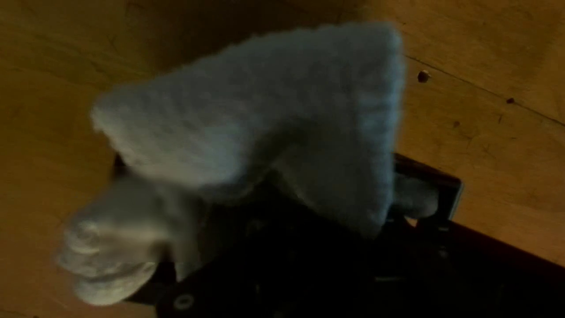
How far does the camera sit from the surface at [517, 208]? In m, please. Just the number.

0.286

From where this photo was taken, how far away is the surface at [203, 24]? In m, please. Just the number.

0.233

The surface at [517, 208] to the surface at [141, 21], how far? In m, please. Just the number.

0.341

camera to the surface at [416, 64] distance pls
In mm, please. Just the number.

251

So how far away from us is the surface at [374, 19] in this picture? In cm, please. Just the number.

24.1

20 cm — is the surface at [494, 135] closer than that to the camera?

Nope

